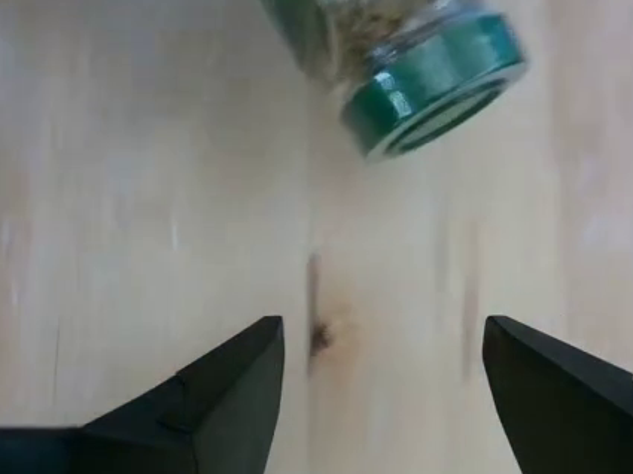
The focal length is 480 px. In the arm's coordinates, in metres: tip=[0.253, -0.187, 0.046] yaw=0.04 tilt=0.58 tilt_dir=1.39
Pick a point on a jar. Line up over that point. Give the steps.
Jar: at (413, 55)
Going straight down, the gripper lands at: (337, 345)
Gap right in the image ≈ 0.005 m
Gap up in the image ≈ 0.059 m
Image right, in the arm's axes = (cos(yaw), sin(yaw)) = (cos(0.04), sin(0.04)) = (0.999, 0.040)
Image up, in the arm's axes = (-sin(yaw), cos(yaw)) = (-0.040, 0.999)
Move = gap right × image right + gap up × image up = 0.005 × (0.999, 0.040) + 0.059 × (-0.040, 0.999) = (0.003, 0.059) m
New position = tip + move = (0.253, -0.187) + (0.003, 0.059) = (0.256, -0.128) m
Length of the move = √(0.003² + 0.059²) = 0.059 m
Lined up before moving (within 0.02 m)? 0.059 ≥ 0.02, so no
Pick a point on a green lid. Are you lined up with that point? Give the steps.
Green lid: at (449, 76)
Going straight down, the gripper lands at: (337, 345)
Gap right in the image ≈ 0.013 m
Gap up in the image ≈ 0.055 m
Image right, in the arm's axes = (cos(yaw), sin(yaw)) = (cos(0.04), sin(0.04)) = (0.999, 0.040)
Image up, in the arm's axes = (-sin(yaw), cos(yaw)) = (-0.040, 0.999)
Move = gap right × image right + gap up × image up = 0.013 × (0.999, 0.040) + 0.055 × (-0.040, 0.999) = (0.011, 0.055) m
New position = tip + move = (0.253, -0.187) + (0.011, 0.055) = (0.264, -0.132) m
Length of the move = √(0.011² + 0.055²) = 0.056 m
Lined up (within 0.02 m)? 0.056 ≥ 0.02, so no
